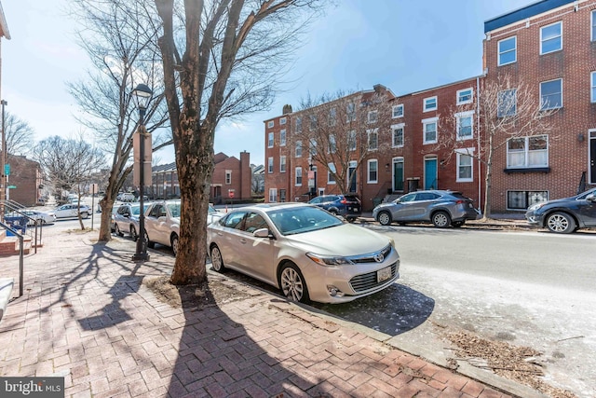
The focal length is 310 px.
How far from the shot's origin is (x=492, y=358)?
2.97 m

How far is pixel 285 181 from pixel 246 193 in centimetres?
1925

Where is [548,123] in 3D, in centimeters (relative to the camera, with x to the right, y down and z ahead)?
(1346, -404, 1667)

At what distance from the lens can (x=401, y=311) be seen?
14.1ft

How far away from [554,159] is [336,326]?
19225 millimetres

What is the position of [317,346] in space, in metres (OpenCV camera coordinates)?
(0.19, 1.47, 3.10)

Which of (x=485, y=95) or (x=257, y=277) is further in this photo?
(x=485, y=95)

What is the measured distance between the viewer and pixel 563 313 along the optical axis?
403cm

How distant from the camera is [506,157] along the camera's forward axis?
18.4 metres

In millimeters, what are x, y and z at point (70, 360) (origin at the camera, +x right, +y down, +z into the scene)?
(-2119, 1500, 2895)

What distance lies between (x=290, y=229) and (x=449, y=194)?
10.5 metres

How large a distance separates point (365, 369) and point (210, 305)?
239cm

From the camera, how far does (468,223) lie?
1468 cm

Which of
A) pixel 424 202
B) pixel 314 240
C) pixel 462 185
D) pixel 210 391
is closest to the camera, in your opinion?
pixel 210 391

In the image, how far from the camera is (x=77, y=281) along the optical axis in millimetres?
5680

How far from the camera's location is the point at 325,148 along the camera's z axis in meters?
23.0

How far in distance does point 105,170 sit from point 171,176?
26525mm

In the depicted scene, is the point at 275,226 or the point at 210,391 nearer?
the point at 210,391

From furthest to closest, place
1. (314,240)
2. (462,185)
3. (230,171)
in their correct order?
1. (230,171)
2. (462,185)
3. (314,240)

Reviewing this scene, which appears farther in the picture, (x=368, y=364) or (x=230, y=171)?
(x=230, y=171)

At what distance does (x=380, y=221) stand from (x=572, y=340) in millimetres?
12194

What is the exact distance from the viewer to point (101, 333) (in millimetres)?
3451

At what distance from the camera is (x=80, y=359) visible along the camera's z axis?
2898 millimetres
